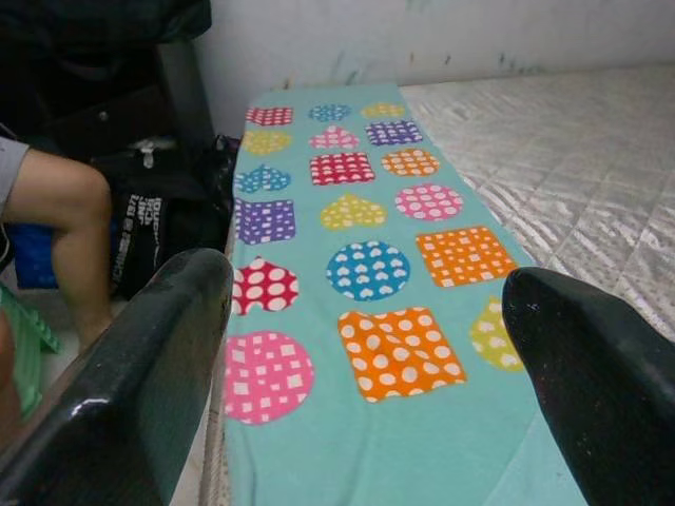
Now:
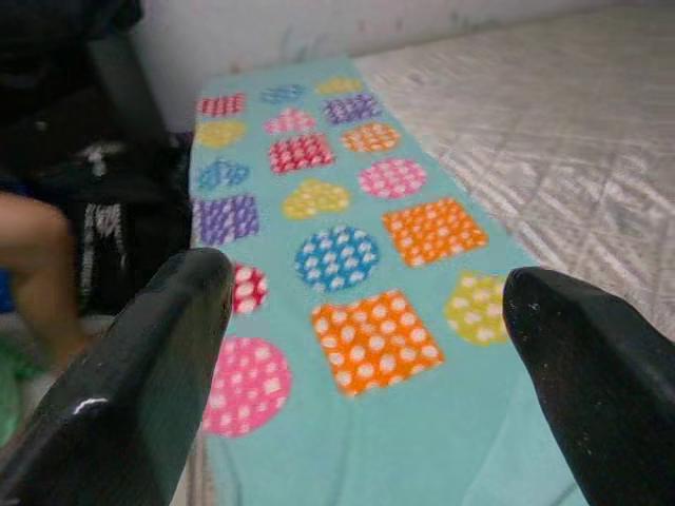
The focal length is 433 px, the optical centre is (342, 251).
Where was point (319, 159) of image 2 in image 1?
[358, 177]
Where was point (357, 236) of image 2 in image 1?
[389, 252]
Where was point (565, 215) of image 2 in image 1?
[598, 256]
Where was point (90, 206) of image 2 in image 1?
[133, 197]
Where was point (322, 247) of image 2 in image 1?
[354, 258]
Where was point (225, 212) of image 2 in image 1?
[263, 215]
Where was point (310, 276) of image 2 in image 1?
[340, 284]
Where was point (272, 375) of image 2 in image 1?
[295, 372]
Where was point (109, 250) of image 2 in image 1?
[145, 240]
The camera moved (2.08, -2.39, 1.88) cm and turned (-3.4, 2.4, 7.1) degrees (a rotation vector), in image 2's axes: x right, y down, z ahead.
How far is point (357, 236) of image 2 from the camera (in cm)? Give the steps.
Match in image 1: (389, 252)
Lens distortion: small
Without the rotation = (389, 252) rotated by (3.4, -2.4, -7.1) degrees = (369, 222)
Parallax in y = 222 - 236 = -14 px
Pixels from centre = 222 - 251 = -29 px
Depth = (focal length * move down - pixels from centre * move ahead) / parallax = (433 * (-2.39) - (-29) * 1.88) / (-14) = (-1034.87 - (-54.52)) / (-14) = -980.35 / (-14) = 70.0 cm
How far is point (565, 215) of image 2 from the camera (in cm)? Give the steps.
Match in image 1: (598, 256)
Lens distortion: small
Without the rotation = (598, 256) rotated by (3.4, -2.4, -7.1) degrees = (572, 201)
Parallax in y = 201 - 215 = -14 px
Pixels from centre = 201 - 251 = -50 px
Depth = (focal length * move down - pixels from centre * move ahead) / parallax = (433 * (-2.39) - (-50) * 1.88) / (-14) = (-1034.87 - (-94)) / (-14) = -940.87 / (-14) = 67.2 cm
